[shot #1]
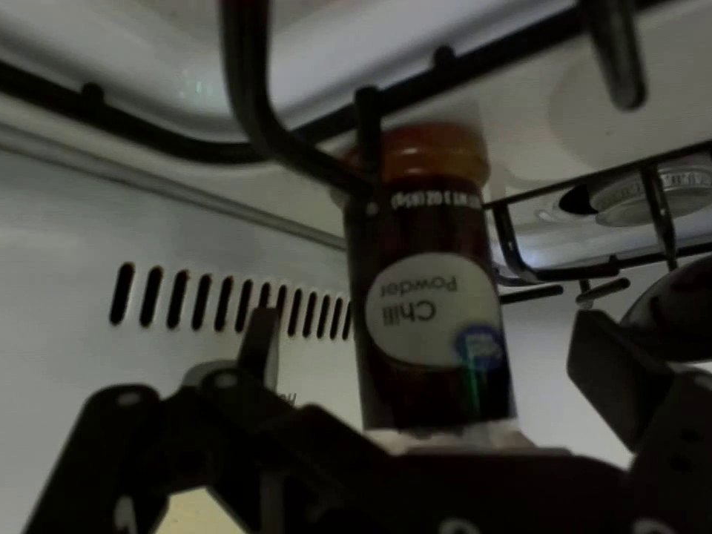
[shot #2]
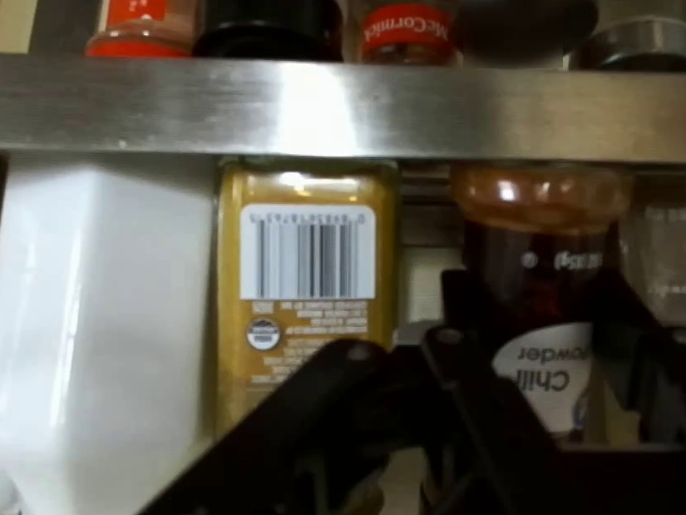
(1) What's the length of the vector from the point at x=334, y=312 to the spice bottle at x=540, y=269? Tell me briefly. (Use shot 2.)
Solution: Around 0.054 meters, point to point.
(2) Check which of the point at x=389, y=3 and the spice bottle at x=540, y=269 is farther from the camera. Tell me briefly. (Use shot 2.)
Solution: The point at x=389, y=3 sits farther back.
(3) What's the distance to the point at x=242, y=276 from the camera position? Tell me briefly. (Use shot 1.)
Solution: Roughly 0.201 meters.
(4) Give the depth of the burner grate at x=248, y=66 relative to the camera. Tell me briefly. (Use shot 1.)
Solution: Estimated at 0.077 meters.
